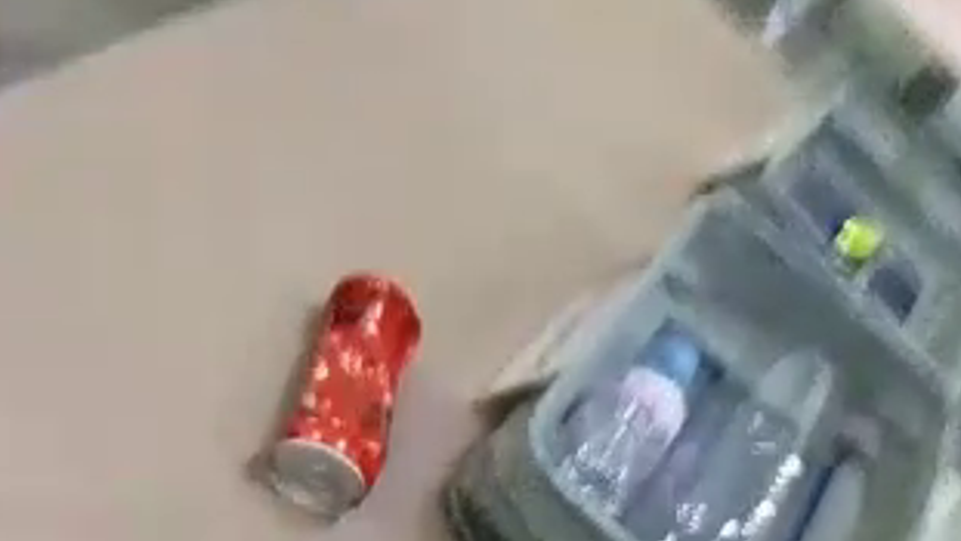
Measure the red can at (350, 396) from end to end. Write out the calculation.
True size ~ 12.3 cm
Edge pixels: (308, 508), (393, 283)
Apparent size = sqrt((393 - 308)**2 + (508 - 283)**2) = 241 px
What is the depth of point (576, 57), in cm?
87.2
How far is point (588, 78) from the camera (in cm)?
86.5
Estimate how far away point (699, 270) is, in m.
0.740
